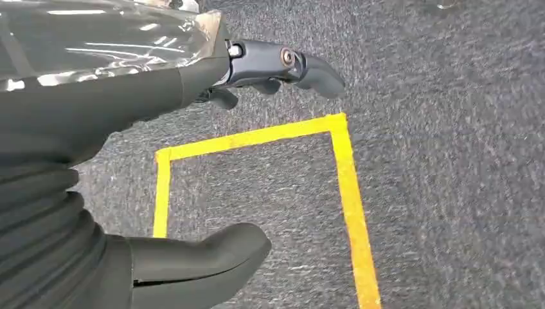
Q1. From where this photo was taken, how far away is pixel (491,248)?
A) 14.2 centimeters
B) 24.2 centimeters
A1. B

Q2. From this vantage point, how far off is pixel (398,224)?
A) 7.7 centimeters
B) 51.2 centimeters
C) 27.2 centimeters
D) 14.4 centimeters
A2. C

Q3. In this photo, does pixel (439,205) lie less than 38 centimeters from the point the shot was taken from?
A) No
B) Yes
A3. B

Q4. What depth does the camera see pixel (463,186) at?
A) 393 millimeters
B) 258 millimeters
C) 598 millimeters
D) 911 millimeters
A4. B

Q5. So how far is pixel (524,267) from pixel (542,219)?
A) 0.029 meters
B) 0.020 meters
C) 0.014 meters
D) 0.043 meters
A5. D

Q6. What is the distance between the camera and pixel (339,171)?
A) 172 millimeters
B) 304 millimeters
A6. B

